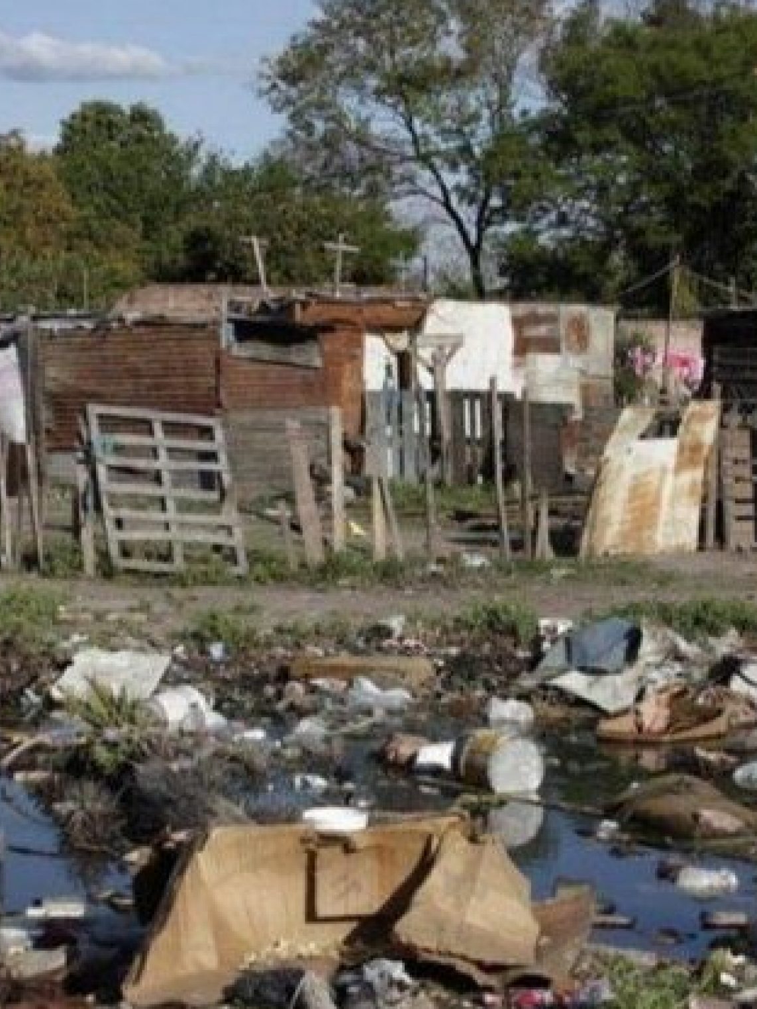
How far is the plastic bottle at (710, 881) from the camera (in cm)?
1050.0
